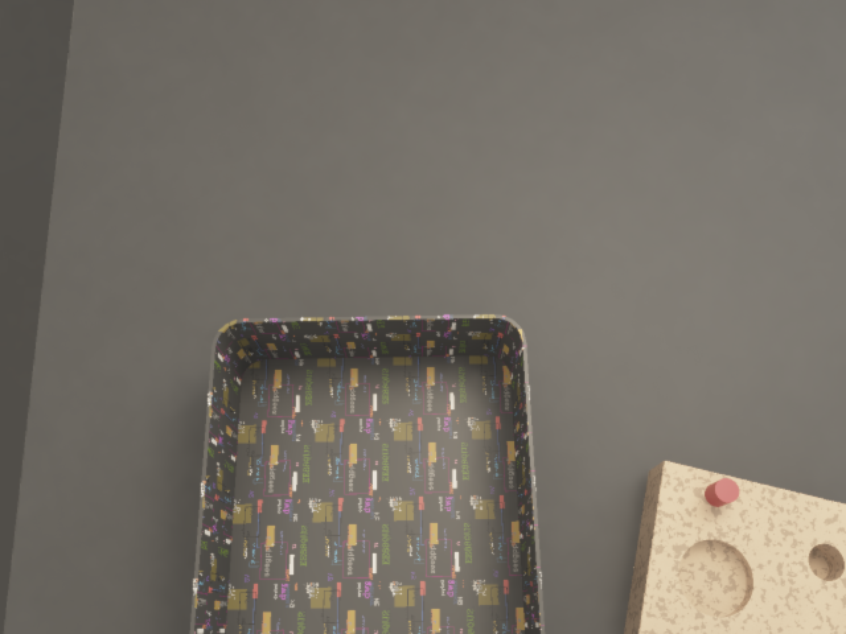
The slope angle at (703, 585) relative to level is 0°.
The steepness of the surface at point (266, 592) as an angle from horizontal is 0°.
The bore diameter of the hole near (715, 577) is 44mm.
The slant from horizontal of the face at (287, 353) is 89°.
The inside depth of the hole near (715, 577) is 12mm.
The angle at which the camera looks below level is 70°.
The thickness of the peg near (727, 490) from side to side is 14mm.
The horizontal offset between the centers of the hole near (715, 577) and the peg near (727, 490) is 49mm.
